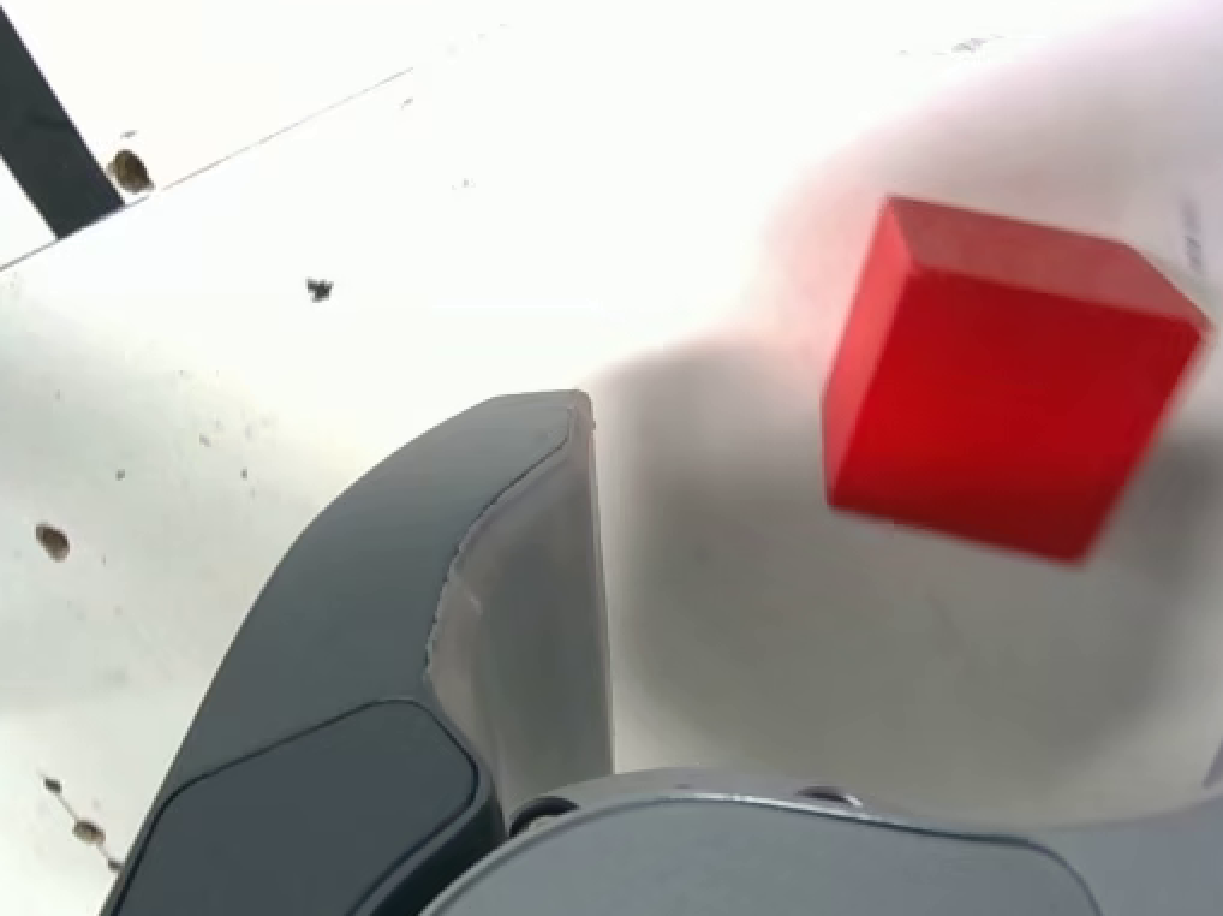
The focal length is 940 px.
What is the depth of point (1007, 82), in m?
0.14
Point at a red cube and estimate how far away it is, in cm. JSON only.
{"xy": [1015, 354], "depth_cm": 12.5}
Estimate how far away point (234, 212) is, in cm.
18.2
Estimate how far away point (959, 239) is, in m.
0.14
